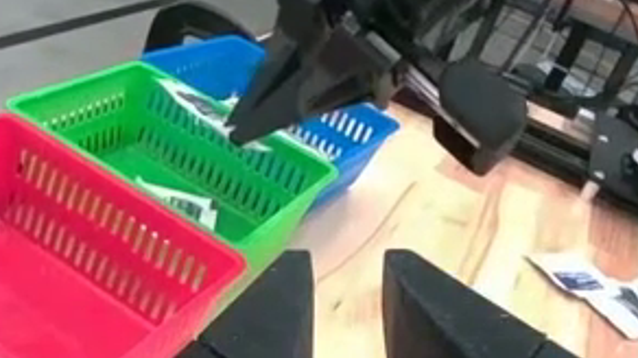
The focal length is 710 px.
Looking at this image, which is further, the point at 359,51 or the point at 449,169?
the point at 449,169

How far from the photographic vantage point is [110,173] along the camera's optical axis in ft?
1.090

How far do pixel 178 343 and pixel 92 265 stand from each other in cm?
9.2

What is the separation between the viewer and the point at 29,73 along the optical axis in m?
2.300

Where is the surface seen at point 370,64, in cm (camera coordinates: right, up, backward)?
(2.2, 5.1, -31.4)

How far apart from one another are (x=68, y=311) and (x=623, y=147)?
578 mm

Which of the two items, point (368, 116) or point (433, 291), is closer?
point (433, 291)

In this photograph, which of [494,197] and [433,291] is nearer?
[433,291]

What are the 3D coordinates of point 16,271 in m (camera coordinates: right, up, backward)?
(-0.146, -0.045, -0.335)

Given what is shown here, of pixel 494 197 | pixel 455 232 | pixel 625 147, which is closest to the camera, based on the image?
pixel 455 232

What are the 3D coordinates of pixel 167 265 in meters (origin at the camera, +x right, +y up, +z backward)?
(-0.071, -0.040, -0.327)

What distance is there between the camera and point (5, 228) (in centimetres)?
35.6

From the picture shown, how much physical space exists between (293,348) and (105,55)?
269.0 cm

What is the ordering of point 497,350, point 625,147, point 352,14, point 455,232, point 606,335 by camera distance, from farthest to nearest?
1. point 625,147
2. point 455,232
3. point 606,335
4. point 352,14
5. point 497,350

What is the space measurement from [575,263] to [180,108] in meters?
0.309

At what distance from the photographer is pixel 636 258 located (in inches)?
22.58

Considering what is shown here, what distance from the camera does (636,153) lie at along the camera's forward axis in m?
0.657

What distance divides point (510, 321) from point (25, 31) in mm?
2775

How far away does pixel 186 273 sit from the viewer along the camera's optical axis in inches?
12.75

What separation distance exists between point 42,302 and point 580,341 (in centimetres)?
31.9

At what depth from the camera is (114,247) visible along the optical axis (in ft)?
1.106

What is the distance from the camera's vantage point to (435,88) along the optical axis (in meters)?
0.321

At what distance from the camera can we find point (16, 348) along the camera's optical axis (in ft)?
0.981
